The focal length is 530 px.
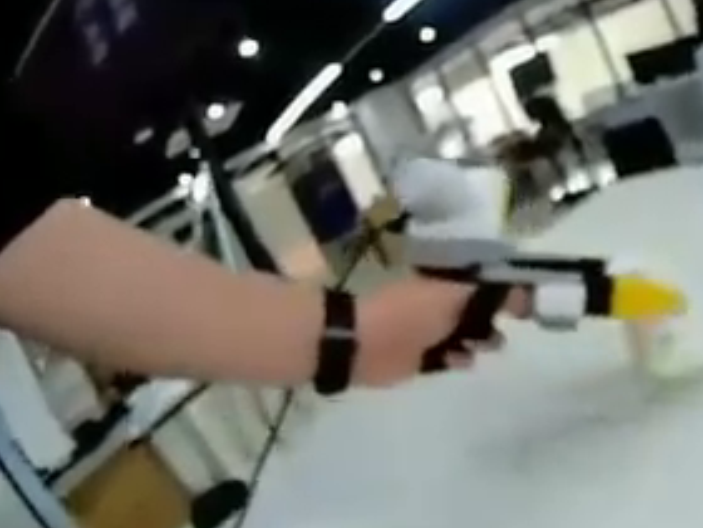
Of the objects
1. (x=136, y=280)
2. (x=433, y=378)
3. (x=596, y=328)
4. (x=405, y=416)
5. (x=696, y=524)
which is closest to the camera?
(x=696, y=524)

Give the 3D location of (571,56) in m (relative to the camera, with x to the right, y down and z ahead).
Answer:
(2.097, -2.219, 4.926)

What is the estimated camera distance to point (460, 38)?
518.5 cm

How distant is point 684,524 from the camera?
0.236 meters

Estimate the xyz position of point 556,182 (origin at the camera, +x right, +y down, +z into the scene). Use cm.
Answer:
(202.9, -86.1, 509.6)

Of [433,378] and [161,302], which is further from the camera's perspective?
[433,378]

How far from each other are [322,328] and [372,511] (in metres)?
0.217

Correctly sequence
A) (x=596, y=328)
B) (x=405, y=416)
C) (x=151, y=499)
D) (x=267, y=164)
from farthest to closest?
(x=267, y=164)
(x=151, y=499)
(x=405, y=416)
(x=596, y=328)

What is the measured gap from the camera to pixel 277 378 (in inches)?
13.37

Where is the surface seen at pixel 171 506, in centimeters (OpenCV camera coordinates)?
(-74.3, 83.9, 179.3)

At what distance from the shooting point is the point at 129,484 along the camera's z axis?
1717 millimetres

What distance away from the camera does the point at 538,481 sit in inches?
14.07

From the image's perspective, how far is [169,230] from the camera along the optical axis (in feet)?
20.461

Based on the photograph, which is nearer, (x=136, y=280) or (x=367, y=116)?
(x=136, y=280)

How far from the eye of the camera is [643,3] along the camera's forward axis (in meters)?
4.458

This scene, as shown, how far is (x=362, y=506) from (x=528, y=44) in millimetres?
5450

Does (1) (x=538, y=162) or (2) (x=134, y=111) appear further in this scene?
(1) (x=538, y=162)

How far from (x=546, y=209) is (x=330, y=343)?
500.3cm

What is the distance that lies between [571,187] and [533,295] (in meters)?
5.207

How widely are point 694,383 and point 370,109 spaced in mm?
5454

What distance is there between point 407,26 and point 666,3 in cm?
268.9

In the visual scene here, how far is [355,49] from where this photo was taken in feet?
17.222

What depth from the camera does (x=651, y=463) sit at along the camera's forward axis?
300 millimetres
